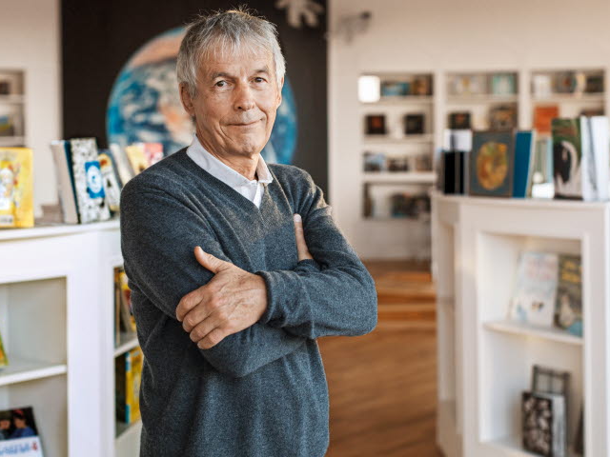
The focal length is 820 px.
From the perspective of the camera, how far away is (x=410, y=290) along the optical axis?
767cm

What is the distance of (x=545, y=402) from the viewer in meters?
3.30

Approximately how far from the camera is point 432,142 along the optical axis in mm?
9859

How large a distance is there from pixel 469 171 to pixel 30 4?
630 cm

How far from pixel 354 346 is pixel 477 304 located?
3113mm

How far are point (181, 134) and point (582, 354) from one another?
255 inches

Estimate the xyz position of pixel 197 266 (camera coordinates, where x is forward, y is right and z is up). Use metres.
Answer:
(1.45, -0.19, -0.07)

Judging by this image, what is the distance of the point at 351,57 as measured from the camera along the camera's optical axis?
9.68 m

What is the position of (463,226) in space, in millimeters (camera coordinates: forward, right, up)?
(3514, 684, 10)

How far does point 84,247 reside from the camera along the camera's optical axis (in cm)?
267

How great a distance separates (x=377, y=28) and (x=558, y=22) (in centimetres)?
209

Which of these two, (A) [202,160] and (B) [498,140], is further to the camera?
(B) [498,140]

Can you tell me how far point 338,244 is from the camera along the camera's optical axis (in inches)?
66.6

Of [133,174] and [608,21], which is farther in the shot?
[608,21]

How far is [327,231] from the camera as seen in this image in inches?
66.9

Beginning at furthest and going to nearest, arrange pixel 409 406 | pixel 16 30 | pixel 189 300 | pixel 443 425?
1. pixel 16 30
2. pixel 409 406
3. pixel 443 425
4. pixel 189 300

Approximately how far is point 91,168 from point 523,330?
1.80 m

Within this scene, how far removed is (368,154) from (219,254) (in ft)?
28.0

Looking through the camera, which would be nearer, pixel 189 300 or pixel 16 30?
pixel 189 300

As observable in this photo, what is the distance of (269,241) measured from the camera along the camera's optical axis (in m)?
1.61

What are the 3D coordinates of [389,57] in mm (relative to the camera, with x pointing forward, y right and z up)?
(9690, 1002, 2031)

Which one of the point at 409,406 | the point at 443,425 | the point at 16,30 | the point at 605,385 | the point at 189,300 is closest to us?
the point at 189,300

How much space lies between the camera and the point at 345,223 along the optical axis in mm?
9865
